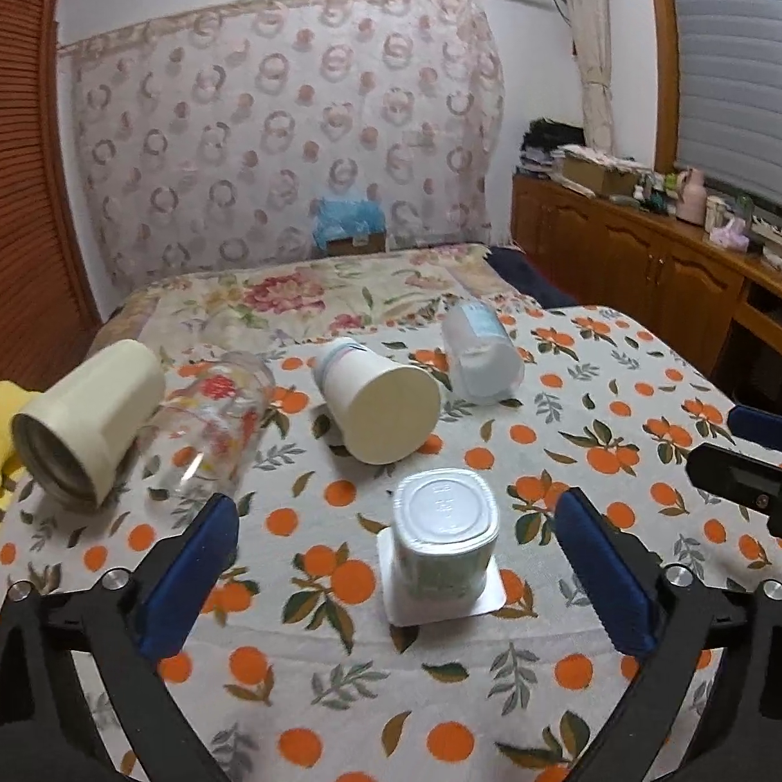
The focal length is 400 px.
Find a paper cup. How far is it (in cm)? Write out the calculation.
Location: (385, 406)
Edge pixels: (350, 453), (390, 360)
Apparent size = √((390 − 350)² + (453 − 360)²) = 101 px
Actual size ≈ 6.2 cm
Depth = focal length × actual size / apparent size = 400 × 6.2 / 101 = 24.6 cm
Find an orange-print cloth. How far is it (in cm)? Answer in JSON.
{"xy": [292, 676], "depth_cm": 14.8}
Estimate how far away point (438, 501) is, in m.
0.17
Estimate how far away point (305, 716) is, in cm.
13.1
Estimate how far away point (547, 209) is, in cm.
185.7
